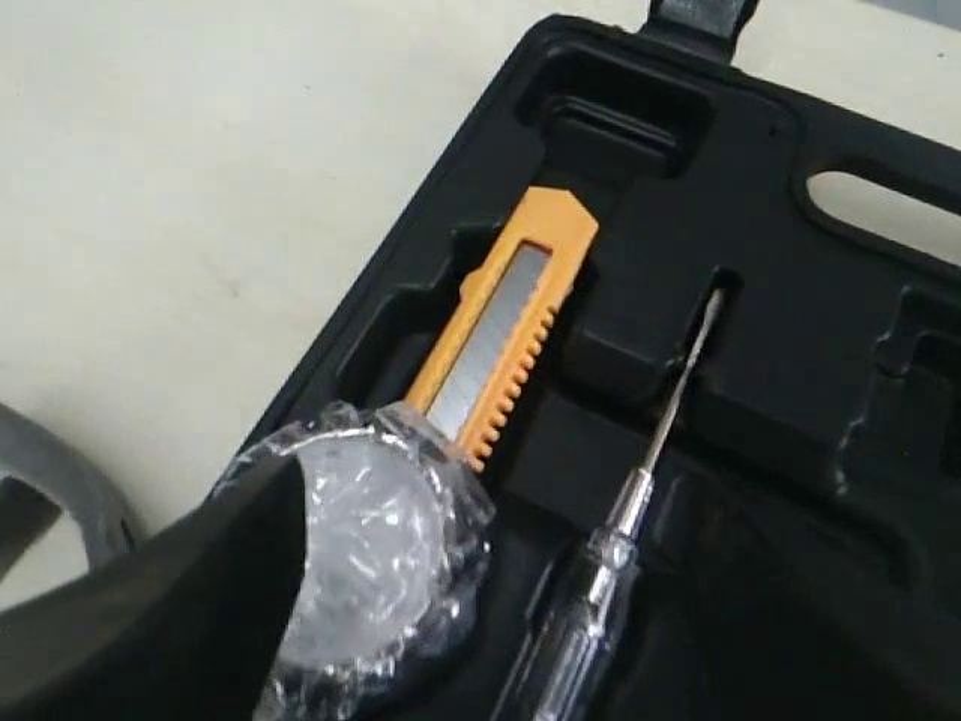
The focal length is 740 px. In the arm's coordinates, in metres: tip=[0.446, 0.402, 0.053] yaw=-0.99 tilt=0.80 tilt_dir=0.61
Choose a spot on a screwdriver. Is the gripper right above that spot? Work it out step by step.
Screwdriver: pixel (565, 657)
Where the gripper would land: (488, 578)
Gap right in the image ≈ 0.016 m
Gap up in the image ≈ -0.015 m
Image right, in the arm's axes = (cos(yaw), sin(yaw)) = (cos(-0.99), sin(-0.99)) = (0.549, -0.836)
Image up, in the arm's axes = (-sin(yaw), cos(yaw)) = (0.836, 0.549)
Move = gap right × image right + gap up × image up = 0.016 × (0.549, -0.836) + (-0.015) × (0.836, 0.549) = (-0.004, -0.022) m
Target = tip + move = (0.446, 0.402) + (-0.004, -0.022) = (0.442, 0.380) m
Distance to move = √((-0.004)² + (-0.022)²) = 0.022 m
Lined up (within 0.02 m)? 0.022 ≥ 0.02, so no
